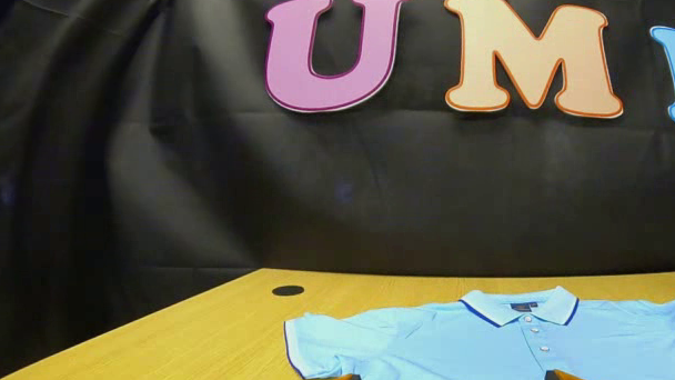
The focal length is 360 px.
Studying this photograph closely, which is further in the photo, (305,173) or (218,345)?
(305,173)

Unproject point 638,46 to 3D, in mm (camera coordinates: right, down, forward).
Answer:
(572, -381, 484)

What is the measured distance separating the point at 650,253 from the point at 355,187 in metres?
0.581

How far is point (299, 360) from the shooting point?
0.297 meters

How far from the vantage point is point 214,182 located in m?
0.721

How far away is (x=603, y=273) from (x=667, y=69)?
20.51 inches

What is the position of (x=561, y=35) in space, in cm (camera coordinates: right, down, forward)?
(39.6, -36.8, 53.6)

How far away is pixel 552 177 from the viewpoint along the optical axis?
1.727ft

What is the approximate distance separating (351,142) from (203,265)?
16.55 inches

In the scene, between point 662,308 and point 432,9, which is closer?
point 662,308

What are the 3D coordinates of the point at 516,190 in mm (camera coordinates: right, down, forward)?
(301, -4, 547)

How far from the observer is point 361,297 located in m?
0.520

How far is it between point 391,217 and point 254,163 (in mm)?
295

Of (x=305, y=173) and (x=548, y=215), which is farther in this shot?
(x=305, y=173)

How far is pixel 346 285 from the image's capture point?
59.2 centimetres

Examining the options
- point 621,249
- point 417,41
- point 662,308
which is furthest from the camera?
point 417,41

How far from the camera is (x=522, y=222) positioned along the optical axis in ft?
1.788

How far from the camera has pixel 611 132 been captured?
1.615 ft

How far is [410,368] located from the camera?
26.8cm

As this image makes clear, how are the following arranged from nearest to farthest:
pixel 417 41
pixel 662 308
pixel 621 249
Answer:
pixel 662 308, pixel 621 249, pixel 417 41

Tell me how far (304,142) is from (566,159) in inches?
18.71

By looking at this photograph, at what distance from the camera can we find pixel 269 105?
69.2 centimetres

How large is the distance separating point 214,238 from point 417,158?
0.451m
